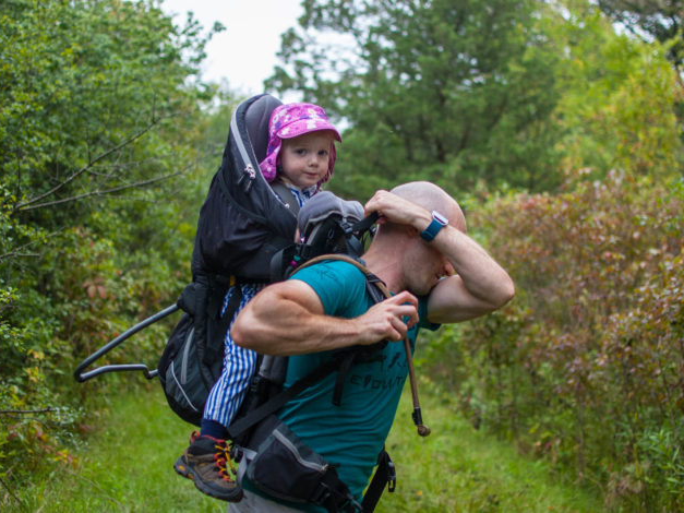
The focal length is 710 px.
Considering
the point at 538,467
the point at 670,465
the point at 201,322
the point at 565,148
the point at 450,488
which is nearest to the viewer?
the point at 201,322

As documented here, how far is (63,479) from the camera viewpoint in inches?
210

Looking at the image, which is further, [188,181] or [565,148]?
[565,148]

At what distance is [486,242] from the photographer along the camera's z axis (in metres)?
9.75

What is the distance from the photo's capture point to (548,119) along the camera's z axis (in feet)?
71.1

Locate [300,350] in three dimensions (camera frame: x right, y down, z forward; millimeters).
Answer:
(-130, 297, 2247)

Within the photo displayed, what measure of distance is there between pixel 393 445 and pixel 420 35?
664 inches

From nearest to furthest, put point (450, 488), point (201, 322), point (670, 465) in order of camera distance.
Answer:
point (201, 322) < point (670, 465) < point (450, 488)

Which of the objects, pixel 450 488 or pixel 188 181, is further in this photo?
pixel 188 181

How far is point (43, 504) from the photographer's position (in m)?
4.49

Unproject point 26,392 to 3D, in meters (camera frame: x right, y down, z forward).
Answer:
(-2.49, 1.07, 5.63)

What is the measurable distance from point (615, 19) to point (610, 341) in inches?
1128

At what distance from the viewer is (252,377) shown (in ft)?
8.94

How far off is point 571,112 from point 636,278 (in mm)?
22689

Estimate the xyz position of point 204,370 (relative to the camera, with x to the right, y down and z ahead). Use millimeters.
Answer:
(-558, 463, 2896)

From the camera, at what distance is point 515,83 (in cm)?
2066

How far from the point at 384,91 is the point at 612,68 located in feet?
29.5

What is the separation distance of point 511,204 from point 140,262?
4772mm

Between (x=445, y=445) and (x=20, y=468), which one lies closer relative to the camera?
(x=20, y=468)

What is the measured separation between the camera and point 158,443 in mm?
7049

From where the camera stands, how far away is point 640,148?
1446 cm

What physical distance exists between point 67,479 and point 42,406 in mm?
593

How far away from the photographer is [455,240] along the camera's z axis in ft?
8.45
